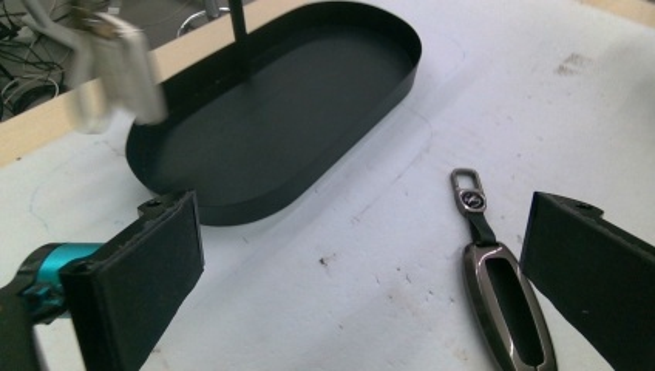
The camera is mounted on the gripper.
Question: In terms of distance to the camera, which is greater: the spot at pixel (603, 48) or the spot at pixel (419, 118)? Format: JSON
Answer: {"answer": "spot at pixel (603, 48)"}

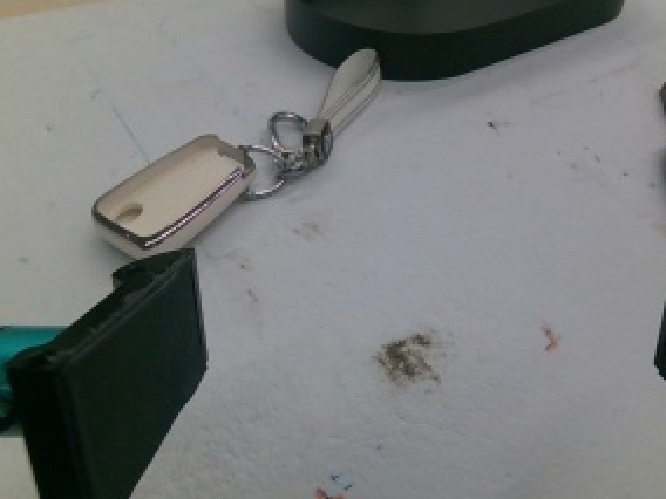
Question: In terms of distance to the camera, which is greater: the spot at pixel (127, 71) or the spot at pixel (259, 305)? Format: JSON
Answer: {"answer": "spot at pixel (127, 71)"}

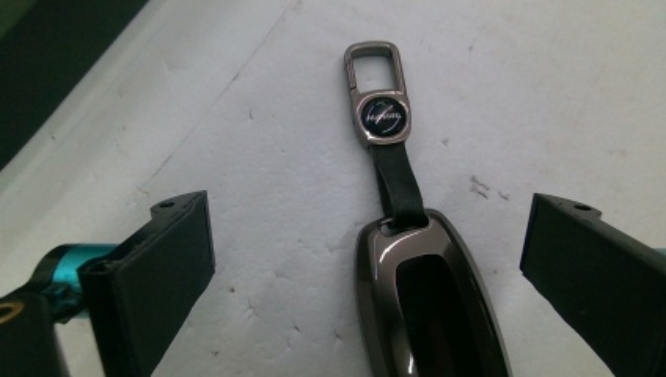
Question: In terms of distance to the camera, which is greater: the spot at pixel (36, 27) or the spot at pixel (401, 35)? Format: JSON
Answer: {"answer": "spot at pixel (401, 35)"}

